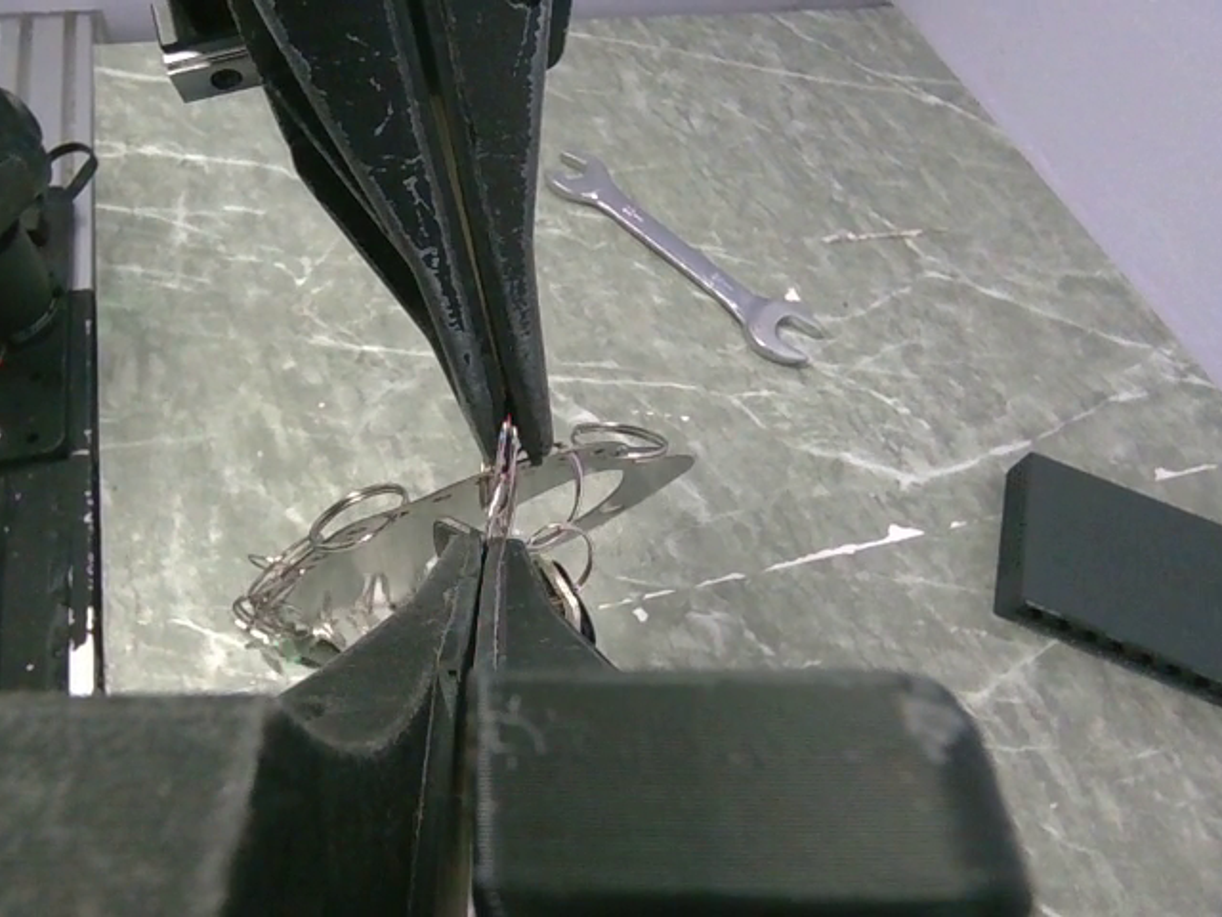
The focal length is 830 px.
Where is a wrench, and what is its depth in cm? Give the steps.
Pixel: (583, 186)
Opposite edges: (559, 172), (779, 328)
Span in pixels = sqrt((779 - 559)^2 + (328 - 172)^2) = 270 px
True span ≈ 18.9 cm
Depth = focal length * true span / span in pixels = 830 * 18.9 / 270 = 58.1 cm
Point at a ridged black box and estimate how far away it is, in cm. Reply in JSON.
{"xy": [1129, 577], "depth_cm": 44.0}
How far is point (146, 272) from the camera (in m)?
0.502
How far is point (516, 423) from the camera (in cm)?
14.9
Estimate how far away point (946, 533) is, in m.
0.470
